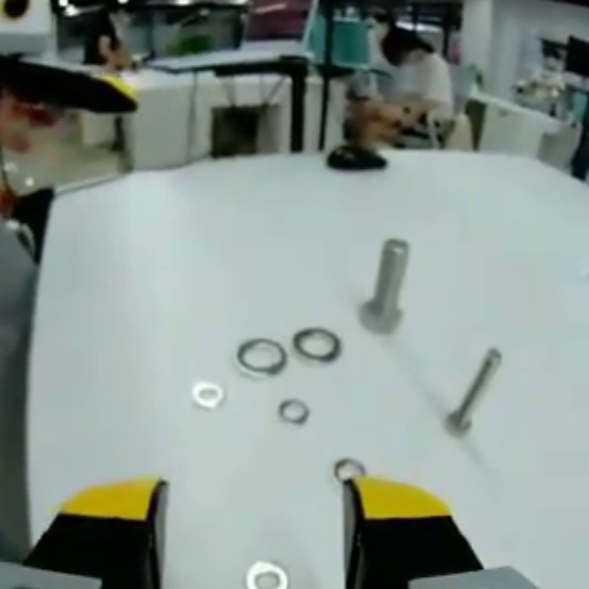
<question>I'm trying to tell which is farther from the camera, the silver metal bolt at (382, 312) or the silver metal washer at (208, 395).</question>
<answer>the silver metal bolt</answer>
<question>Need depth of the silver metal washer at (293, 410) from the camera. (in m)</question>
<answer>0.230 metres</answer>
